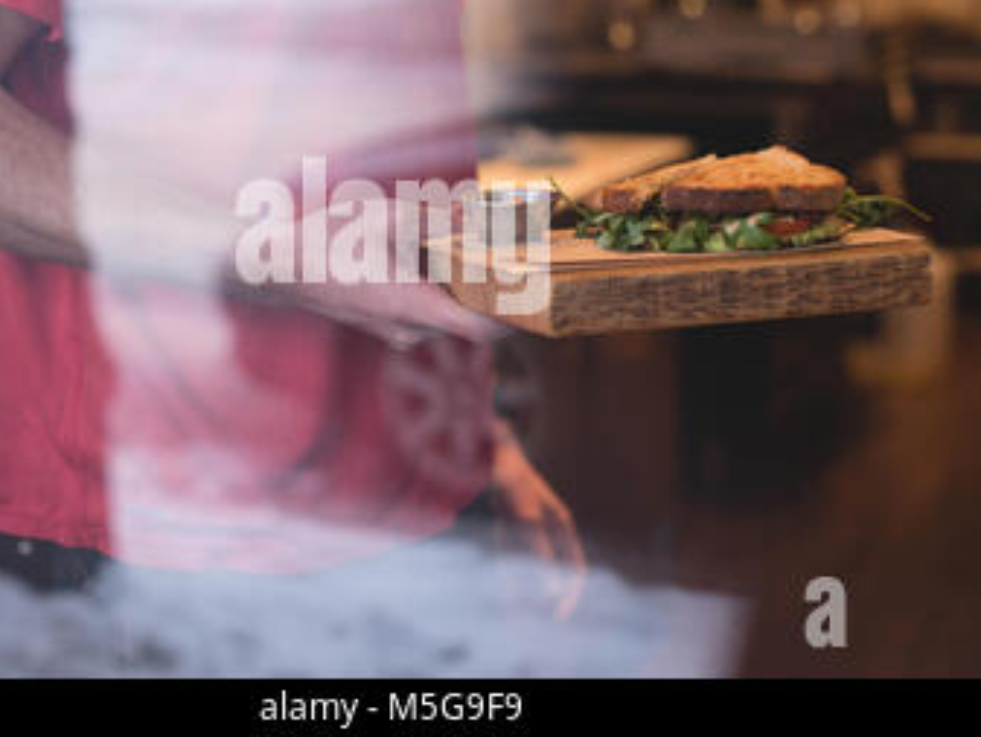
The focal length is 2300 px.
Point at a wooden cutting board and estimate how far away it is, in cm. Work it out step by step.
Location: (688, 284)
Edges: (449, 289), (927, 278)
Apparent span = sqrt((927 - 449)^2 + (289 - 278)^2) = 478 px
Physical span: about 26.2 cm
Distance = focal length * physical span / apparent span = 2300 * 26.2 / 478 = 126.1 cm
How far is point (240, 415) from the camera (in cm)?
138.5
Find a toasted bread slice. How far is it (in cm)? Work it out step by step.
Location: (758, 184)
Edges: (662, 193), (845, 182)
Apparent span = sqrt((845 - 662)^2 + (193 - 182)^2) = 183 px
Physical span: about 10.5 cm
Distance = focal length * physical span / apparent span = 2300 * 10.5 / 183 = 132.0 cm
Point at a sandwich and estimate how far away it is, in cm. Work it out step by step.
Location: (732, 205)
Edges: (577, 214), (924, 214)
Apparent span = 924 - 577 = 347 px
Physical span: about 19.7 cm
Distance = focal length * physical span / apparent span = 2300 * 19.7 / 347 = 130.6 cm
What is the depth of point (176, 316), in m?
1.39
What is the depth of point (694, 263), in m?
1.27
